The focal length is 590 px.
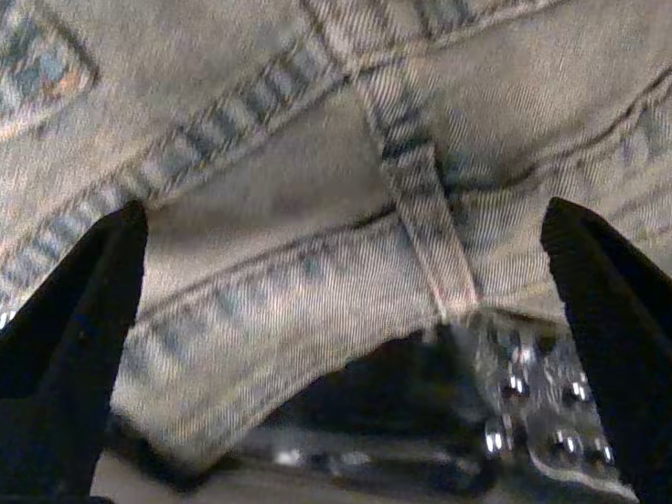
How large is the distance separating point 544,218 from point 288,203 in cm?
5.9

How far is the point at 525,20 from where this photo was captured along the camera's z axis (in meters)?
0.122

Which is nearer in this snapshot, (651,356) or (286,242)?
(651,356)

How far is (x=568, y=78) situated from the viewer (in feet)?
0.427

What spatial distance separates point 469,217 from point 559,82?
0.115 ft

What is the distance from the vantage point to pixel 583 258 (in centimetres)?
10.4

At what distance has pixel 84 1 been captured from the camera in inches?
4.12

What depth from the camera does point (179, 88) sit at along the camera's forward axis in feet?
0.381

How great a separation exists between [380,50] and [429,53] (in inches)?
0.40

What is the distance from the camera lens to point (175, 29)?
0.111 metres

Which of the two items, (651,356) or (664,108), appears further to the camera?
(664,108)

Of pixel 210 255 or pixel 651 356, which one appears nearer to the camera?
pixel 651 356

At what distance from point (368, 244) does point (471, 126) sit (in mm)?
35

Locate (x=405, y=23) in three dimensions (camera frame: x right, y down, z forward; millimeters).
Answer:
(13, -45, 115)

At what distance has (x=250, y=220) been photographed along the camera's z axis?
13.3 centimetres

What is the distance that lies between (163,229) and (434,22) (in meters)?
0.072

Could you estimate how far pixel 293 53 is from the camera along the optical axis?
116 mm

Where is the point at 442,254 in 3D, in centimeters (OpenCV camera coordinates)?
(2.5, 0.1, 14.2)

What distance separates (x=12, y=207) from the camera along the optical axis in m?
0.120

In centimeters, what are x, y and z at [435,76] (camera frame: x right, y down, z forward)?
(2.0, -3.6, 12.0)
